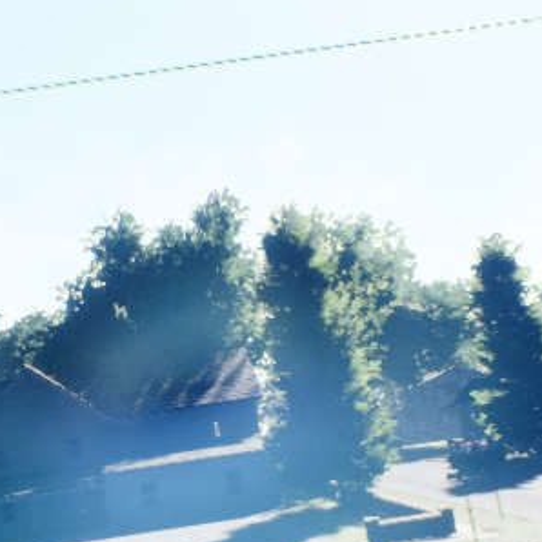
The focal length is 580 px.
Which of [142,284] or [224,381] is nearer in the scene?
[224,381]

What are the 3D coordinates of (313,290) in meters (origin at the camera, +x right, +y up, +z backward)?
(2.09, -1.14, -31.62)

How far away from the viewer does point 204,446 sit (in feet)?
118

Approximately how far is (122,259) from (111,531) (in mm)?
29580

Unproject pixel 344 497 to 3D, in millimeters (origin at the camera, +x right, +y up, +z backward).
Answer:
(3736, -11469, -28693)

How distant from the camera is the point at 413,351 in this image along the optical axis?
81.9 meters

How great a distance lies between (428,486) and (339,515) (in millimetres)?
8681

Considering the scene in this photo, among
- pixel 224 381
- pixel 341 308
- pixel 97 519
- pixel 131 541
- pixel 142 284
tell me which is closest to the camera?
pixel 131 541

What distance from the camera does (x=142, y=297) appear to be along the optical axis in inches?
2243

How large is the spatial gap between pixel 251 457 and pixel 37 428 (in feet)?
49.6

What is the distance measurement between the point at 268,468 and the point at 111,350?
25.0 meters

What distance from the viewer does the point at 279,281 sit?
31.8m

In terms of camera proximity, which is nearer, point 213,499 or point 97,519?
point 213,499

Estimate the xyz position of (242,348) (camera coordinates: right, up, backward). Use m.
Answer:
(-2.31, -6.02, -44.96)

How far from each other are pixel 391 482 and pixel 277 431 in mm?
13152

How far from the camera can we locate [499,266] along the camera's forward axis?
4405 cm

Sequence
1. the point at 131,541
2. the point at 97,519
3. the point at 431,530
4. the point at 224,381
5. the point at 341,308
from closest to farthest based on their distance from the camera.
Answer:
the point at 431,530 < the point at 131,541 < the point at 341,308 < the point at 97,519 < the point at 224,381

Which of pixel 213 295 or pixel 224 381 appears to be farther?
pixel 213 295

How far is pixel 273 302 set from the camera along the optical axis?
30944 mm

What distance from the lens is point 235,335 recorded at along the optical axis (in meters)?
45.7

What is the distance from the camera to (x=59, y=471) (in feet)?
116

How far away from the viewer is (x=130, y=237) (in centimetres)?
5771

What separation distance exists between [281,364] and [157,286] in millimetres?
28509
